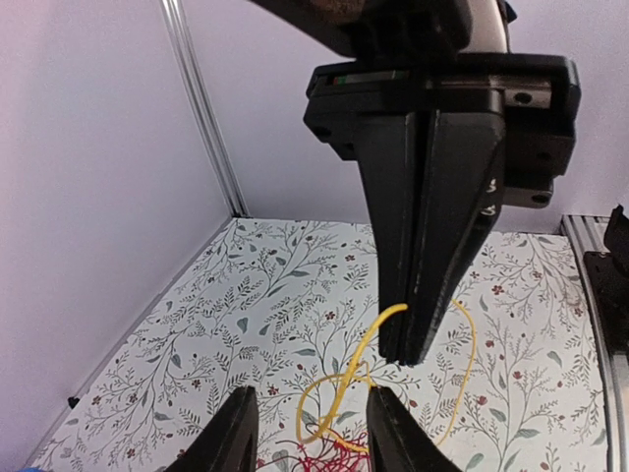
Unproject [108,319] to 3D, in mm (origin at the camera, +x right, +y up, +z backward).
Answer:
(-360, -156, -507)

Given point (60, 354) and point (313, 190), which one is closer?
point (60, 354)

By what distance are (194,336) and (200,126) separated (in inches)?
17.79

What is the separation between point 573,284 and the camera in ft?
1.293

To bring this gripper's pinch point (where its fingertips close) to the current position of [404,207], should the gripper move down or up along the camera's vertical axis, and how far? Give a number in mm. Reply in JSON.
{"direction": "up", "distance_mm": 59}

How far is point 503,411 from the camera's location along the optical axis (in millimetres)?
290

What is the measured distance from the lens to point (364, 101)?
4.15 inches

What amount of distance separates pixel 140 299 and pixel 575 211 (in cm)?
85.6

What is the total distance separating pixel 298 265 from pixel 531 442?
445 mm

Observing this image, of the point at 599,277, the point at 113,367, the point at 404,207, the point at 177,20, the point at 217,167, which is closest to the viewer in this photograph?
the point at 404,207

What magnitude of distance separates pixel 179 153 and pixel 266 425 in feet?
1.768

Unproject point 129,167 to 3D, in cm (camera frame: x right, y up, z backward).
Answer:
(-32.9, 11.5, -53.7)

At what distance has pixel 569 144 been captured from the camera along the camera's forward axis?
8.8cm

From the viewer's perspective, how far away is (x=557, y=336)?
0.339 m

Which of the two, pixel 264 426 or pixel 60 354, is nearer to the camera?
pixel 264 426

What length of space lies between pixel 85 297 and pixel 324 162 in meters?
0.513

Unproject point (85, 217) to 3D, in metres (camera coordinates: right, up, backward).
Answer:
(-0.369, 0.022, -0.464)

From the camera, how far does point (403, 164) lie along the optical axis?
0.097m

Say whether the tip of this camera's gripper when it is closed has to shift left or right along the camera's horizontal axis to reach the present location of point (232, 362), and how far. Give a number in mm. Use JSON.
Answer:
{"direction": "left", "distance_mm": 110}

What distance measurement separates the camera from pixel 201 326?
0.500 metres

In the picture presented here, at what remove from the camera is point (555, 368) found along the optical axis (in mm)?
307

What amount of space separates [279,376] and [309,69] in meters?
0.502

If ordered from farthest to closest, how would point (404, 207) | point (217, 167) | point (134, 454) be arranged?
point (217, 167) > point (134, 454) > point (404, 207)

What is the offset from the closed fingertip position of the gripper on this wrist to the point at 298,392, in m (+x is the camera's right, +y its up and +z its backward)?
(-0.016, -0.145, -0.284)

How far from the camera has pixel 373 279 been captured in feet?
1.679

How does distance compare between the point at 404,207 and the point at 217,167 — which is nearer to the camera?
the point at 404,207

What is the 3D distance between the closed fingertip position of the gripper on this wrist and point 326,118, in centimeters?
9.5
